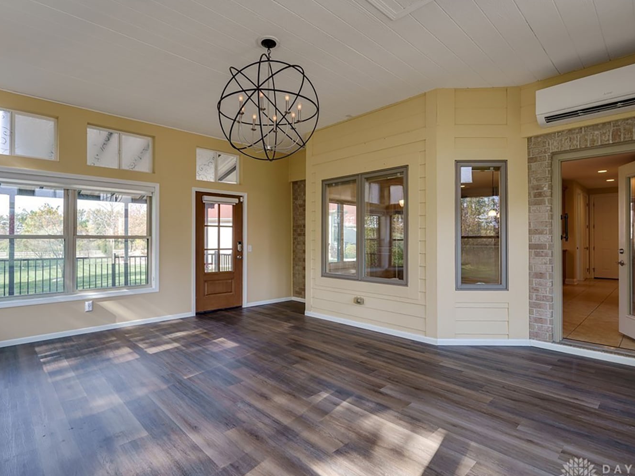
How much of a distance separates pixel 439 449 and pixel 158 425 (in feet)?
6.29

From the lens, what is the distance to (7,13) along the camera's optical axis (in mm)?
2676

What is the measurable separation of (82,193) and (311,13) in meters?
3.96

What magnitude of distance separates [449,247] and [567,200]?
6316 millimetres

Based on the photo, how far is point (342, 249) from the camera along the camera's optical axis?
5.42 metres

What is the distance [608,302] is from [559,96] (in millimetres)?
4669

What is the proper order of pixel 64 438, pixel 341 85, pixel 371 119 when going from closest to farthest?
pixel 64 438, pixel 341 85, pixel 371 119

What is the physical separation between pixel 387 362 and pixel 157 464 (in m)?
2.35

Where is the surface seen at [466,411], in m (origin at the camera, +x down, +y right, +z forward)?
(1.32, 1.13, 2.57)

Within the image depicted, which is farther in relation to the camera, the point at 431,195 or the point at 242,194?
the point at 242,194

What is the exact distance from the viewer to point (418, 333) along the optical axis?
437 cm

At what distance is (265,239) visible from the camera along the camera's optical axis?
265 inches

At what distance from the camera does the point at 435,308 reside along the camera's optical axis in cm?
420

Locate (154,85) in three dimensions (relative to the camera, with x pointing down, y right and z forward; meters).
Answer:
(-1.84, -1.96, 3.96)

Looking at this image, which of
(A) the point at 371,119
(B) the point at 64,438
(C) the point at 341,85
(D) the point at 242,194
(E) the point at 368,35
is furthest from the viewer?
(D) the point at 242,194

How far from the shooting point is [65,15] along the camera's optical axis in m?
2.70

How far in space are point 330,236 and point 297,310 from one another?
1595 mm

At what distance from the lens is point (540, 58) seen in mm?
3475

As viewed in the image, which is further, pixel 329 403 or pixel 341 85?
pixel 341 85

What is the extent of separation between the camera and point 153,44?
124 inches

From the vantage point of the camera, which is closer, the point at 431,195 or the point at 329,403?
the point at 329,403

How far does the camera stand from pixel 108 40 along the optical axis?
120 inches

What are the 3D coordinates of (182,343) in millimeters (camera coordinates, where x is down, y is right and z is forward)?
(1329, -1706, 4197)
